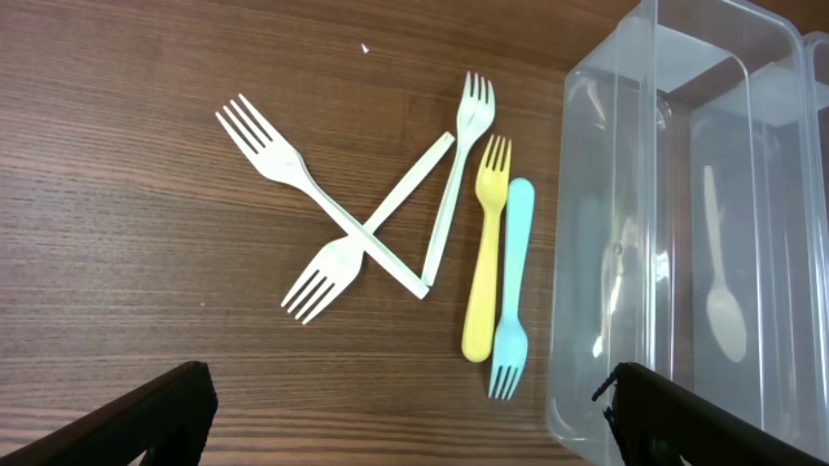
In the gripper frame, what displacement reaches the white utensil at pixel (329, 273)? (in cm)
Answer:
left by 5.1 / down by 6.1 / forward by 14.7
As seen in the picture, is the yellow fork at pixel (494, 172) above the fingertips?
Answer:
yes
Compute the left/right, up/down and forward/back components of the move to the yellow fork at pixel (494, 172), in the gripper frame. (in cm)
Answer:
right by 5.8 / down by 2.3 / forward by 22.6
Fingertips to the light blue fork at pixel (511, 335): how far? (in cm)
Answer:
20.6
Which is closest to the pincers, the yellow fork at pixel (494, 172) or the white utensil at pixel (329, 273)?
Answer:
white utensil
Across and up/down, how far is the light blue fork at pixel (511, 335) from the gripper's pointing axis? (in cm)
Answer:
right by 6.6 / down by 11.7
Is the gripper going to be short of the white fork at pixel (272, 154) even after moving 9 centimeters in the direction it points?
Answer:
yes
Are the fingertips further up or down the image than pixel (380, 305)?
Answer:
down
